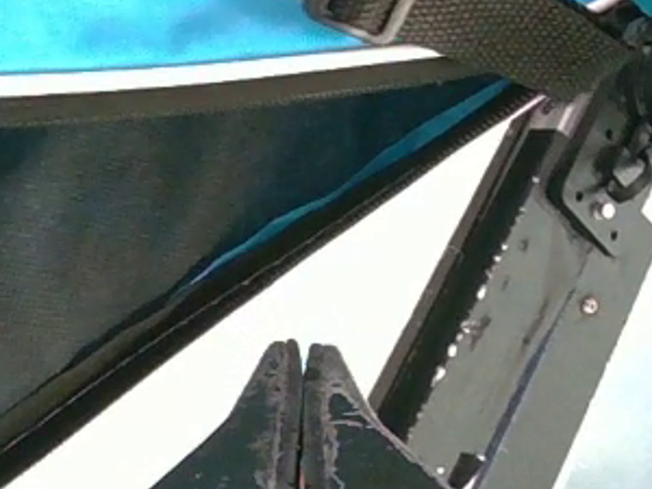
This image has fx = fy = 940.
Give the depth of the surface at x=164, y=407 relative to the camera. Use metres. 0.368 metres
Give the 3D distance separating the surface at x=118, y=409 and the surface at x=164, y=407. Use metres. 0.020 metres
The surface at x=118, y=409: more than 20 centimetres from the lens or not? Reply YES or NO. YES
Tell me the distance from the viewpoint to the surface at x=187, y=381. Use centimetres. 37.3 centimetres
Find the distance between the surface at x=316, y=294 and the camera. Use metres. 0.408 metres
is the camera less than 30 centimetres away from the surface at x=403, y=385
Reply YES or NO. NO
